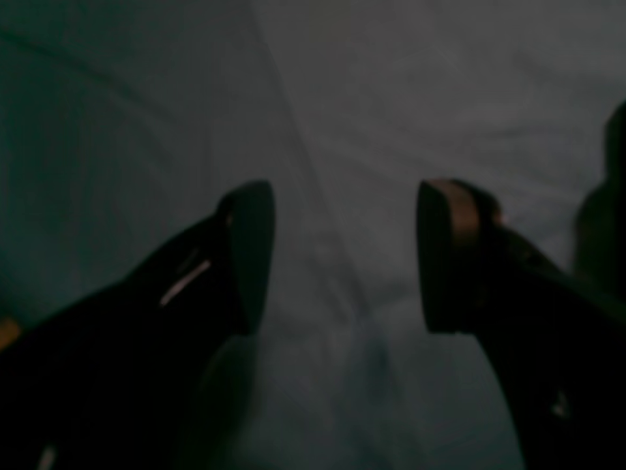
> Estimate the camera's range to pixel (327,323). Tell me briefly.
It's roughly 16.9 cm from the lens.
> Find out if pixel (370,382) is farther than 40 cm from the camera
no
> How far does the camera sit from pixel (302,170)? Tell me briefly.
About 17.3 cm.
> How far into the scene is pixel (296,261), counting from the camera? Tell me briefly.
17.1 cm from the camera.
> how far is pixel (377,408) from pixel (296,261) in real life
Tell me briefly.
About 8.2 cm apart.
> what is distance between pixel (587,228) and pixel (302,170)
Tell me briefly.
Estimated: 16.1 cm.
